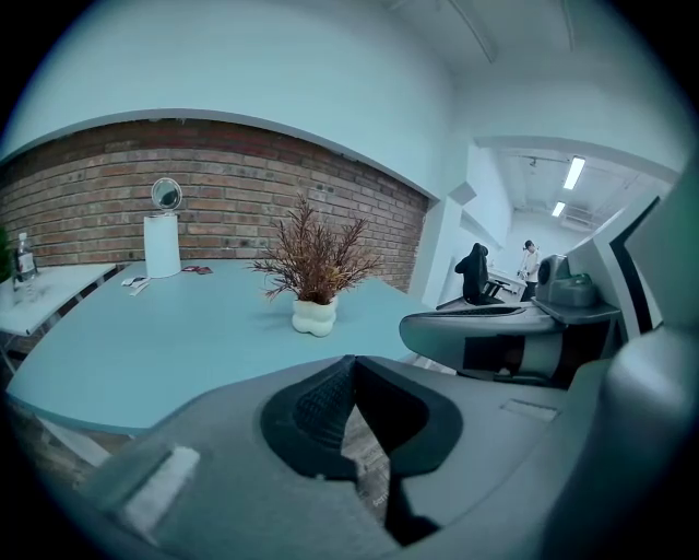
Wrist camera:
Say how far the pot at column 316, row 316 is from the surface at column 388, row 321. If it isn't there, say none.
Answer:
22.2 cm
